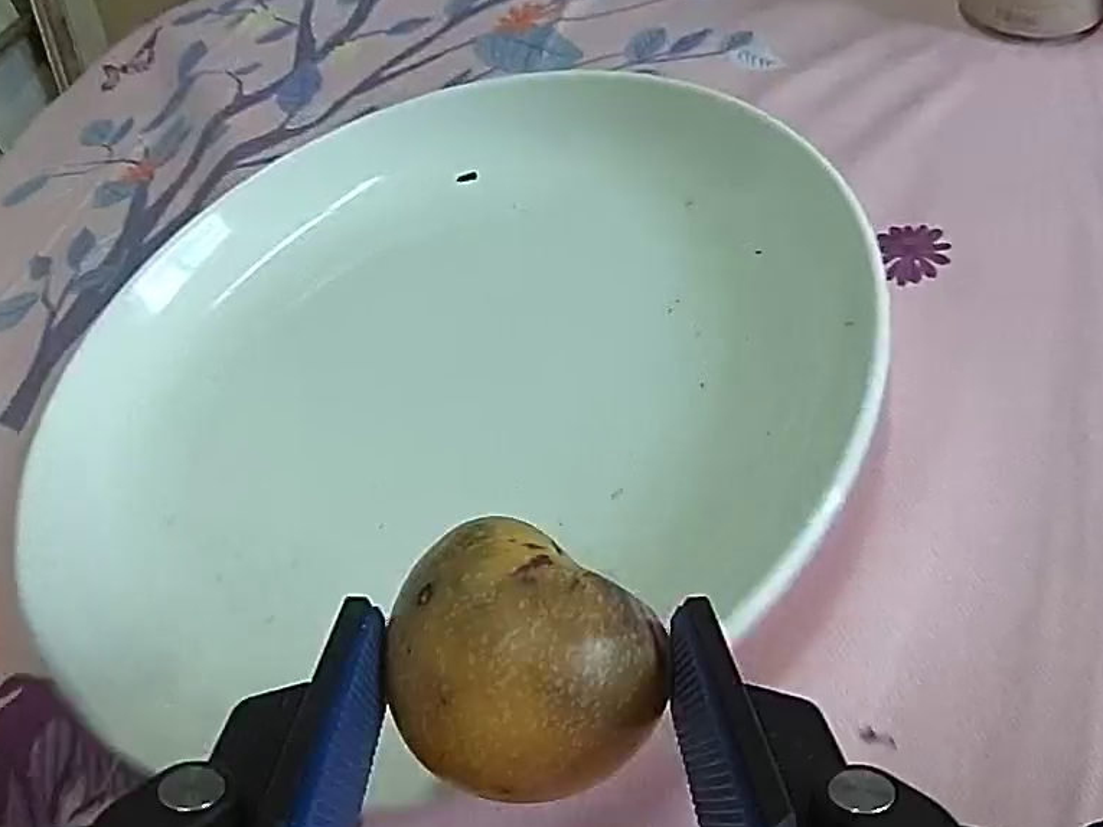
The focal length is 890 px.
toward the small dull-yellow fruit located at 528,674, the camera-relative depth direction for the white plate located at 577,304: closer
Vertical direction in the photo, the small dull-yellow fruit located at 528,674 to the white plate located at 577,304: up.
